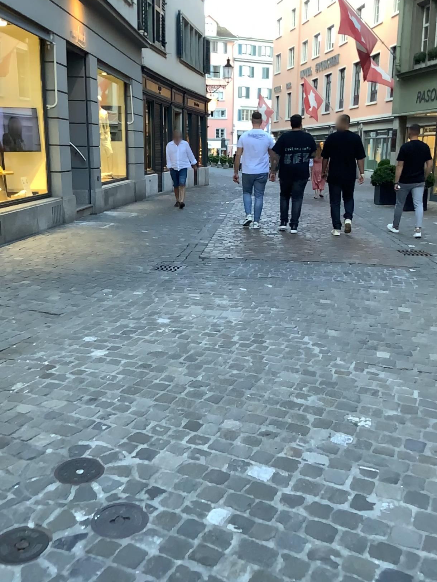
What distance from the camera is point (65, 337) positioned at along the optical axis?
3748 mm

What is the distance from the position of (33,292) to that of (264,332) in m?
2.16

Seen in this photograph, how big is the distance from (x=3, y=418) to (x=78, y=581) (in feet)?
3.81

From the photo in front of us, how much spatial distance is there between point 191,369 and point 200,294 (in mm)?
1571

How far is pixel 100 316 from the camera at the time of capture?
4.20 meters

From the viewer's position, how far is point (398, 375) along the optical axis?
3213 mm

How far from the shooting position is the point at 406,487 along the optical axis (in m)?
2.14

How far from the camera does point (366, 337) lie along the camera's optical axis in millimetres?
3825

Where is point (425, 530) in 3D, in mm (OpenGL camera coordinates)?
(684, -793, -1909)

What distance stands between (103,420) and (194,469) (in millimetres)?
579

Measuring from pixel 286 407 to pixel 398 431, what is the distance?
0.53m

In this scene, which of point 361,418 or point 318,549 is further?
point 361,418

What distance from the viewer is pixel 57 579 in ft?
5.48

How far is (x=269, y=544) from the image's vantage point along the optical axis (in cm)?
182

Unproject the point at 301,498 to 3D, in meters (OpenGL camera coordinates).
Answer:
(0.30, -0.74, -2.05)

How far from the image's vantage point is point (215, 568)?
5.63 ft

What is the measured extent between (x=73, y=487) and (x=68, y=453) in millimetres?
251

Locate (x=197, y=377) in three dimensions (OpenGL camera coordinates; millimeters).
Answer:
(-115, -470, -3111)

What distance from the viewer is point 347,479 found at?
218 centimetres
